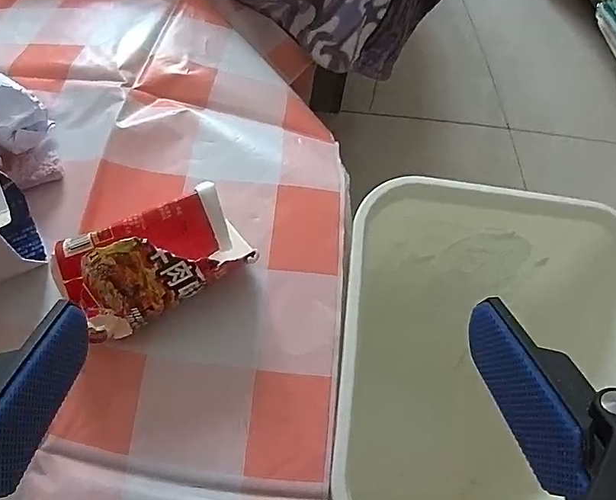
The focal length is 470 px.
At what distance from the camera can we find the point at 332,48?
1.404ft

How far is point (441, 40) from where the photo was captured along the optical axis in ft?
2.48

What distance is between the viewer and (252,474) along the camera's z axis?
207mm

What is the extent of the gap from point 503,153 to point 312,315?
52.5 centimetres

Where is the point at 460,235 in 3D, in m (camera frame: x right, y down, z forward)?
(0.109, -0.008, 0.327)

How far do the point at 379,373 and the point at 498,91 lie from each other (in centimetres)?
52.9

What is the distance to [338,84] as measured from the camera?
23.74 inches

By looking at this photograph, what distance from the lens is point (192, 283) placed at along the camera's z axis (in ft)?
0.71

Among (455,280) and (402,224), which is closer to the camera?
(402,224)

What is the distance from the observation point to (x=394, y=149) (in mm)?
632

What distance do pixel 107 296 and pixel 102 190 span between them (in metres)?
0.09

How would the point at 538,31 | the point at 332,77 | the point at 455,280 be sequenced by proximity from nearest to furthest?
the point at 455,280, the point at 332,77, the point at 538,31

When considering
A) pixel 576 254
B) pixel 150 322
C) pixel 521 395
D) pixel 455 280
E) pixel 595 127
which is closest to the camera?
pixel 521 395

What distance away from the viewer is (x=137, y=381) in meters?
0.22

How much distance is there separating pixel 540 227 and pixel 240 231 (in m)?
0.21

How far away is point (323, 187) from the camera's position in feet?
0.93

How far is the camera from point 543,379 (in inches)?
3.16

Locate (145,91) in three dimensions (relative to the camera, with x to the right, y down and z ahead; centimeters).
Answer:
(-11.5, -10.9, 30.3)

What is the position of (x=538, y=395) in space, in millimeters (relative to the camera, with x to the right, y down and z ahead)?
(44, 29, 80)

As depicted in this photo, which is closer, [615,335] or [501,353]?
[501,353]

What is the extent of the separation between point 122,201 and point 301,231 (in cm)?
10.7

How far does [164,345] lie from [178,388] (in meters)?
0.02

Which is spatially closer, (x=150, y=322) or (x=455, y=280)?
(x=150, y=322)
